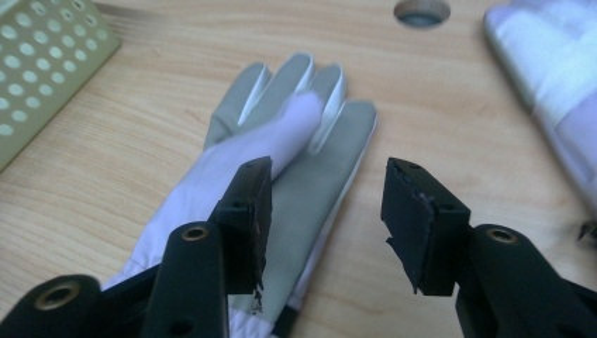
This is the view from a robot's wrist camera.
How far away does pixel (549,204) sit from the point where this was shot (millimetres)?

The camera sees pixel (549,204) at a depth of 180mm.

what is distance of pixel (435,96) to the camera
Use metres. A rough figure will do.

The camera sees pixel (435,96) at a depth of 0.23m.

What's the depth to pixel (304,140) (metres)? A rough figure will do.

From the viewpoint of this photo, pixel (304,140) is 0.18m away.

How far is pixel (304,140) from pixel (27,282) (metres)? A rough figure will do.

The direct distance between pixel (304,140) and pixel (27,282) works out to 0.21m.

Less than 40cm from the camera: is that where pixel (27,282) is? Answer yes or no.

yes

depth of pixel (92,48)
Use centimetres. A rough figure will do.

The range from the camera to pixel (92,48) is 29cm.

